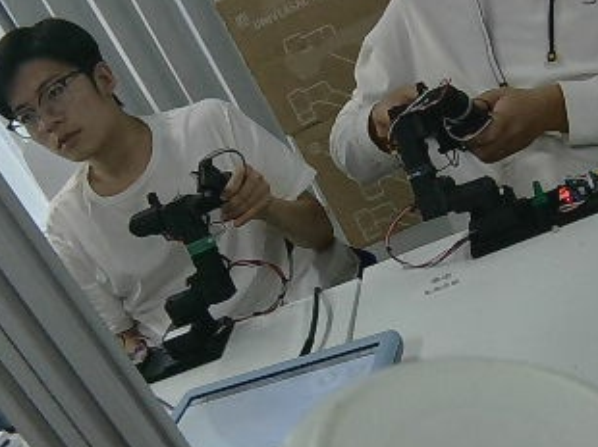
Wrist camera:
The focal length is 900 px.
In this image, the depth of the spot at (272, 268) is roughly 1.374 m.
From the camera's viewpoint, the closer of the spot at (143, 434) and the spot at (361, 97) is the spot at (143, 434).
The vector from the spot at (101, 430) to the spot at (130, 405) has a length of 0.019 m.
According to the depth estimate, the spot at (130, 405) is 0.461 m from the camera.
